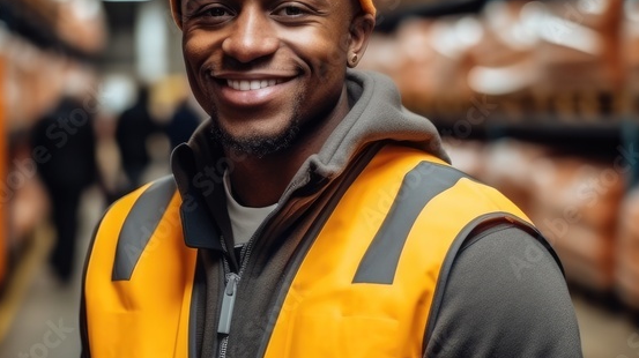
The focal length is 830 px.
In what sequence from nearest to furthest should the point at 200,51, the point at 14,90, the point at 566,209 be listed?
the point at 200,51 < the point at 566,209 < the point at 14,90

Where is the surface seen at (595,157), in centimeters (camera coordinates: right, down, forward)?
(221, -17, 670)

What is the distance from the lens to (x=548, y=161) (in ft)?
21.7

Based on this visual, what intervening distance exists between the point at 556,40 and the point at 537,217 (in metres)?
1.40

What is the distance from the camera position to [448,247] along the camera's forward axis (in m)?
1.48

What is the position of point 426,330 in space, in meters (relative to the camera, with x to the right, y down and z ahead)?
(0.19, 0.27, 1.48)

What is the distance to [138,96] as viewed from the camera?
970 cm

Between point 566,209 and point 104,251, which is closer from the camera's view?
point 104,251

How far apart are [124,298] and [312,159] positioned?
0.51 metres

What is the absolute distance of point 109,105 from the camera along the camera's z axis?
2742 cm

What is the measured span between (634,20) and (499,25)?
1851 mm

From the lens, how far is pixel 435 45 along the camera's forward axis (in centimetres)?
810

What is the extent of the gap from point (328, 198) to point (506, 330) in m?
0.43

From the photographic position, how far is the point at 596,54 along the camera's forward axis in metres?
5.62

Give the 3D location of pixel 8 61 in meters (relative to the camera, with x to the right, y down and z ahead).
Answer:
(-2.76, -1.04, 7.27)

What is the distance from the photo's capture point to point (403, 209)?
1.59 metres

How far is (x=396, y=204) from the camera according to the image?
1608mm

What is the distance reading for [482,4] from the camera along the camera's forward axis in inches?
373

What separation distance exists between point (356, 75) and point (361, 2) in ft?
0.56

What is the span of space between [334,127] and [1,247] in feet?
20.4

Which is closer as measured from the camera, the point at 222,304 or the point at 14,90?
the point at 222,304

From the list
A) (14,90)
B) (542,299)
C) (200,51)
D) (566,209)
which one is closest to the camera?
(542,299)

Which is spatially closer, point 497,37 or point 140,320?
point 140,320
